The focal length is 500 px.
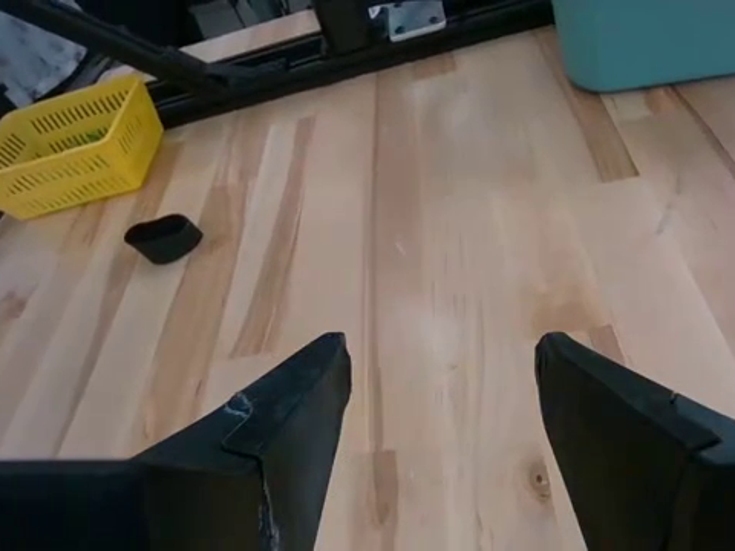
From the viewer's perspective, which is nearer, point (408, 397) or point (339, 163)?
point (408, 397)

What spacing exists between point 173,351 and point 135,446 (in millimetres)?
58

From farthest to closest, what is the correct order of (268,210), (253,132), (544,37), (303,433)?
(253,132)
(544,37)
(268,210)
(303,433)

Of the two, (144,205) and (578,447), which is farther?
(144,205)

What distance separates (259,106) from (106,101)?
14.7cm

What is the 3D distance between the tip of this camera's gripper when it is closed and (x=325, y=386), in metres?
0.035

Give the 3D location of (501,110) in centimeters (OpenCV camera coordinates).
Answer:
(9.9, -12.1, 35.9)

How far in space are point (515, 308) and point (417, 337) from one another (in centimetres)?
5.3

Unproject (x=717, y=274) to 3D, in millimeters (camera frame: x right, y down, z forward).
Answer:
(170, 0, 228)

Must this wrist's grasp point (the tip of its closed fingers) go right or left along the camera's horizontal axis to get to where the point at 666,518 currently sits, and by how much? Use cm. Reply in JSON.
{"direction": "right", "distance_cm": 2.0}

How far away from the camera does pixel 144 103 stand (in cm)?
46.6

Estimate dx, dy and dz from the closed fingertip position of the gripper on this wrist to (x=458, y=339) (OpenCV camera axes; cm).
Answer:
(2.8, 1.5, 14.5)

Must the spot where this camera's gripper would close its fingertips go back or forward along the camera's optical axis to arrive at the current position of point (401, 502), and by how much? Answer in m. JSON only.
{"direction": "forward", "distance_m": 0.105}

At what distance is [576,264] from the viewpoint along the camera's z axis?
0.847 ft

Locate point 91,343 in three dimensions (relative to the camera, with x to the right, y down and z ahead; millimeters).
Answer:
(-182, 45, 341)

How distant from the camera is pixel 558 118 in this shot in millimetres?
335

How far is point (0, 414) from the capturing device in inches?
12.87

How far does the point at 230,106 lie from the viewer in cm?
48.5

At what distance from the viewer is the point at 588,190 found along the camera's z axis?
0.286 metres

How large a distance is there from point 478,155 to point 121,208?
0.304m

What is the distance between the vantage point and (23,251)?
0.444 meters

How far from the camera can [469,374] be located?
0.240 metres

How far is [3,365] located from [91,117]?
260 millimetres

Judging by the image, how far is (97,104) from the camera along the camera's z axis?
49.2cm

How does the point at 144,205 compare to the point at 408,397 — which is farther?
the point at 144,205

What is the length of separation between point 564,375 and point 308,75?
434mm

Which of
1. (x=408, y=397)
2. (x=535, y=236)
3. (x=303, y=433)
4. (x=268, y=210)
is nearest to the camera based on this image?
(x=303, y=433)
